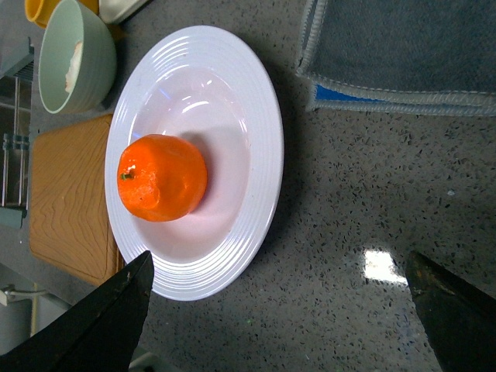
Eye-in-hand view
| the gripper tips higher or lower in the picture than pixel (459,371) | higher |
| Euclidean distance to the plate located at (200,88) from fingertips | 20.5 centimetres |
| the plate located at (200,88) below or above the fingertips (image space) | above |
